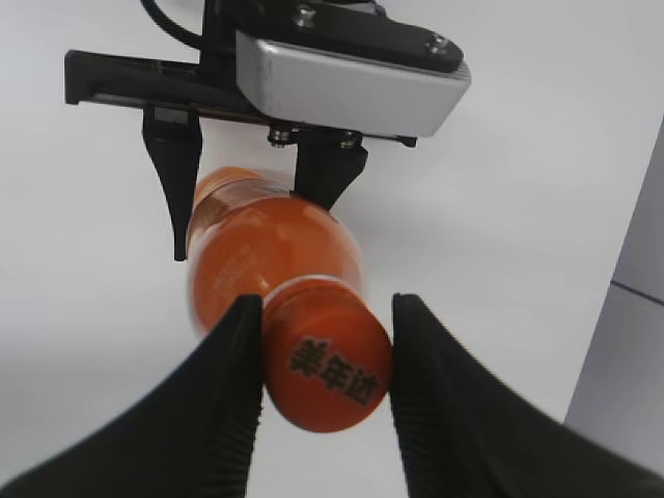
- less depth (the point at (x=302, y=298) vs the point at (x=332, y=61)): the point at (x=302, y=298)
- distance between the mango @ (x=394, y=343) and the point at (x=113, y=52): no mango in view
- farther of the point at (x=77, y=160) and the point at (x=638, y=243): the point at (x=638, y=243)
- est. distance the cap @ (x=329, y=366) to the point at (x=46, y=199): 268 millimeters
